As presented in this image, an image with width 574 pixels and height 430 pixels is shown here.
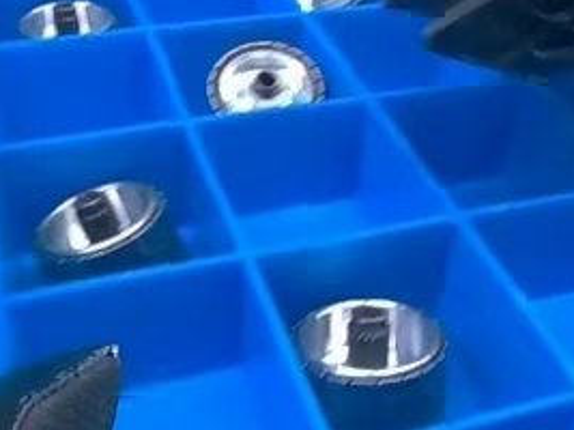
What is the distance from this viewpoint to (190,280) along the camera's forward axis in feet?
0.63

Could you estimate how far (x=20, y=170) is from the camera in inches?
8.89

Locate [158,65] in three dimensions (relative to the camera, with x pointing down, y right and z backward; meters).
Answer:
(-0.046, -0.039, -0.265)

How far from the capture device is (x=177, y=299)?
0.633 ft

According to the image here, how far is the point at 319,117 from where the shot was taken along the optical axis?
0.24 meters

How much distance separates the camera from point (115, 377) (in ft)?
0.33

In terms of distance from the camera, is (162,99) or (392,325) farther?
(162,99)

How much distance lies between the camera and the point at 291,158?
247 mm

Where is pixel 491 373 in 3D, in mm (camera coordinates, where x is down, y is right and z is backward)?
(37, 48, -194)

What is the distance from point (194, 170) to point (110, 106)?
0.193 ft

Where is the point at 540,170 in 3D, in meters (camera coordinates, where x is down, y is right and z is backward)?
(-0.013, 0.076, -0.252)

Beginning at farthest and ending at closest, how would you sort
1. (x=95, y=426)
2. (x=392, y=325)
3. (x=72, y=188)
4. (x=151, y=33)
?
(x=151, y=33) → (x=72, y=188) → (x=392, y=325) → (x=95, y=426)

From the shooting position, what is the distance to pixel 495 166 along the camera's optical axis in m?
0.27

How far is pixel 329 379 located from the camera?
177mm

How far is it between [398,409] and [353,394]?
0.036 feet

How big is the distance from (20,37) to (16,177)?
96 millimetres

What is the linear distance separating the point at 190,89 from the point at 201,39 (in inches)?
0.67

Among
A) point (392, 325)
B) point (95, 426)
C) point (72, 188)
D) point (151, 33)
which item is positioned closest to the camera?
point (95, 426)

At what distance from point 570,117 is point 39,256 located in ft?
0.50

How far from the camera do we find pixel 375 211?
0.810 ft

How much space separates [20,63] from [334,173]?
10.3 centimetres

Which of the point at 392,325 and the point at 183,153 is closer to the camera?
the point at 392,325
